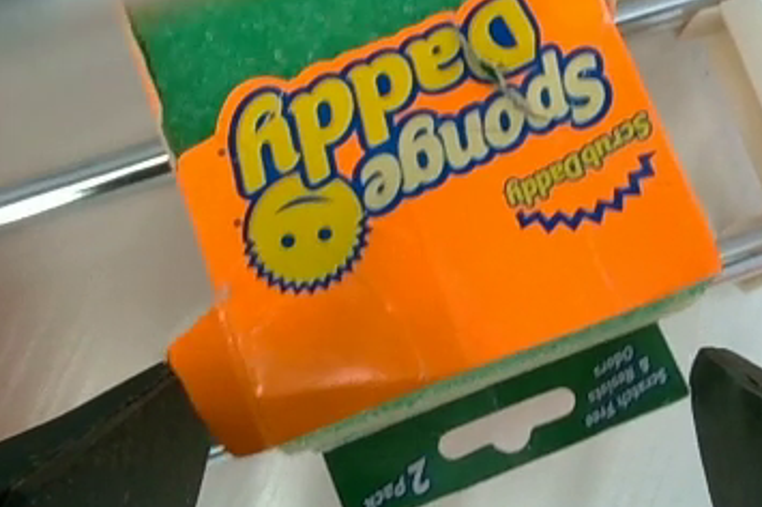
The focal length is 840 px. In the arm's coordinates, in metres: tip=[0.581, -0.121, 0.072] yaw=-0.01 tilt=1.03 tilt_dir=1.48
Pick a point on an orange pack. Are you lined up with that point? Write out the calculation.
Orange pack: at (460, 194)
Going straight down, the gripper lands at: (449, 373)
Offset right in the picture: about -0.002 m
Offset up in the picture: about 0.025 m
Picture right, in the arm's axes = (cos(yaw), sin(yaw)) = (cos(-0.01), sin(-0.01)) = (1.000, -0.010)
Picture up, in the arm's axes = (-sin(yaw), cos(yaw)) = (0.010, 1.000)
Move = offset right * picture right + offset up * picture up = -0.002 * (1.000, -0.010) + 0.025 * (0.010, 1.000) = (-0.002, 0.025) m
New position = tip + move = (0.581, -0.121) + (-0.002, 0.025) = (0.579, -0.096) m
Distance to move = sqrt((-0.002)^2 + 0.025^2) = 0.025 m
Lined up (within 0.02 m)? 0.025 >= 0.02, so no
